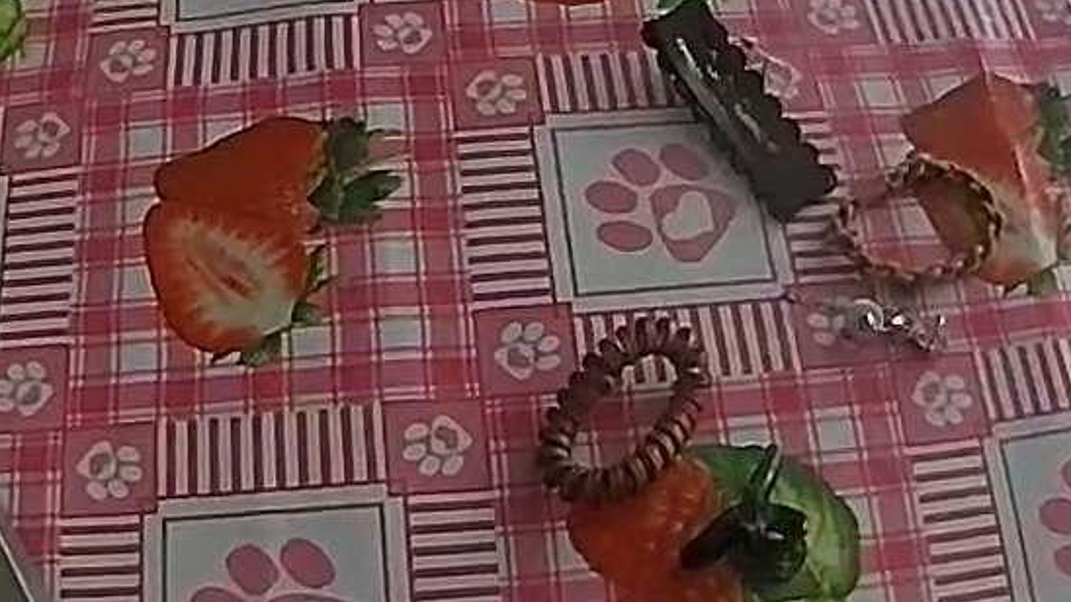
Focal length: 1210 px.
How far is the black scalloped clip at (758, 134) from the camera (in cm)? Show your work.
Physical size ≈ 8.1 cm
Opposite edges: (666, 10), (812, 206)
Apparent size = √((812 − 666)² + (206 − 10)²) = 244 px
Depth = focal length × physical size ÷ apparent size = 1210 × 8.1 ÷ 244 = 40.2 cm
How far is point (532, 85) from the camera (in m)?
0.403
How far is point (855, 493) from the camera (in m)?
0.337
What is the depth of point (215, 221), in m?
0.387
